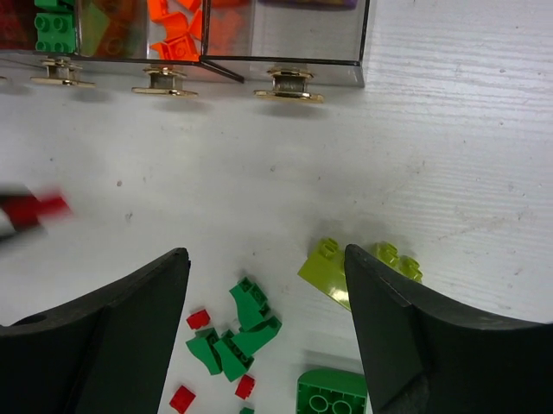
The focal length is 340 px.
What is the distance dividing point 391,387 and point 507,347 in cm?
5.2

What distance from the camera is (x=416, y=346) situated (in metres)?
0.072

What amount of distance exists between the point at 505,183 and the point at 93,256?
1.032 ft

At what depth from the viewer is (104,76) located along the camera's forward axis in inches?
10.18

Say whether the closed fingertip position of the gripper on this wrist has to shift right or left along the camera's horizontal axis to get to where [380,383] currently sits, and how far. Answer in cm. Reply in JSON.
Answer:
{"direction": "right", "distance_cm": 3.5}

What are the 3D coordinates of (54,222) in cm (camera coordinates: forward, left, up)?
(30.0, 19.9, -1.2)

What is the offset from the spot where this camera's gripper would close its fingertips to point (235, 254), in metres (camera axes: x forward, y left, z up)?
(0.107, 0.027, -0.014)

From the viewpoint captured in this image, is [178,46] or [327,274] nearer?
[327,274]

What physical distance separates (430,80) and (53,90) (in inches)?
11.16

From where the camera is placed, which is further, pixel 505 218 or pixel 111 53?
pixel 111 53

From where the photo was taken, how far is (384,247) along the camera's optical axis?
0.213 metres

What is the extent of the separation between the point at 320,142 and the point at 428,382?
174mm

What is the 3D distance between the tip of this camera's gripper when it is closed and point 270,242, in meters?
0.098

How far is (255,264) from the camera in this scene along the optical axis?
253mm

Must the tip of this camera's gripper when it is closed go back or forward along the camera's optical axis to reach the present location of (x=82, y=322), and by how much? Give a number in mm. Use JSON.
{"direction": "back", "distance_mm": 78}

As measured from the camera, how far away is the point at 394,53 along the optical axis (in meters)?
0.201

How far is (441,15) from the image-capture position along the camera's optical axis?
19.1cm

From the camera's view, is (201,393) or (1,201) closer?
(1,201)

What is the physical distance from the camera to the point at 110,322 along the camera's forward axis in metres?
0.080

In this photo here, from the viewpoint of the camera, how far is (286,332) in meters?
0.256

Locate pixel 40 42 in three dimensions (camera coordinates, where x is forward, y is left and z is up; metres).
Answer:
(0.241, 0.170, 0.119)

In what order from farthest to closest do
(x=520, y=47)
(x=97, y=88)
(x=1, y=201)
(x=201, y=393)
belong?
(x=201, y=393), (x=97, y=88), (x=1, y=201), (x=520, y=47)

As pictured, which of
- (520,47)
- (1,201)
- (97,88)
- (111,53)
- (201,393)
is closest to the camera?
(520,47)

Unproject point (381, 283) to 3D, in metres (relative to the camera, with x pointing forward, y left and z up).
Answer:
(0.098, -0.030, -0.021)

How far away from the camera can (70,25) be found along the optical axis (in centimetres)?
23.3

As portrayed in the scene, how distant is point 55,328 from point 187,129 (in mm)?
202
